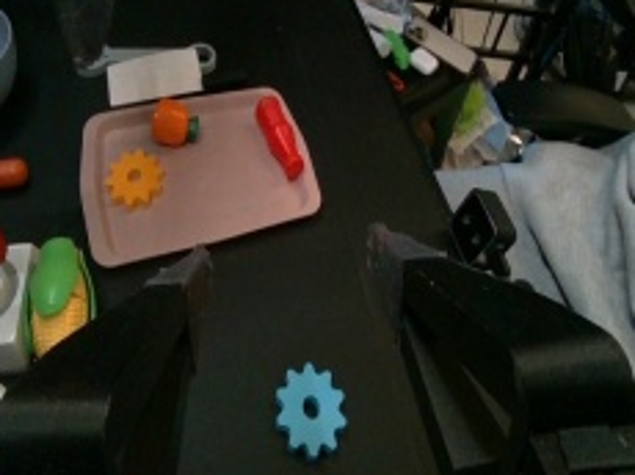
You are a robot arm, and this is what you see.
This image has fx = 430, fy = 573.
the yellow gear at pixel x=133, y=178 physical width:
5.3cm.
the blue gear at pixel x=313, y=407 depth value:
33.4cm.
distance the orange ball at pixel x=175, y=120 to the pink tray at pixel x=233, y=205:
9.3cm.
